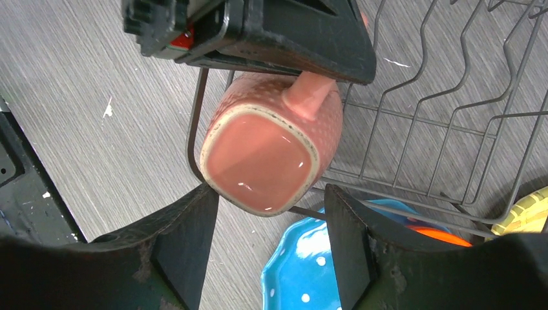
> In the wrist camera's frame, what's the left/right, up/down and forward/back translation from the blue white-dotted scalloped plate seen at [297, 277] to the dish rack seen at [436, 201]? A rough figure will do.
5 inches right / 3 inches up / 0 inches back
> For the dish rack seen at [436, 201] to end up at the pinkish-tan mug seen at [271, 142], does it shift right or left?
Left
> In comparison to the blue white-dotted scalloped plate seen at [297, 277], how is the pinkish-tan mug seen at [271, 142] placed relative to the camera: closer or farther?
Closer
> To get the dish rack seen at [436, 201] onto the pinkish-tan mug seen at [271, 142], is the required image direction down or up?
Up
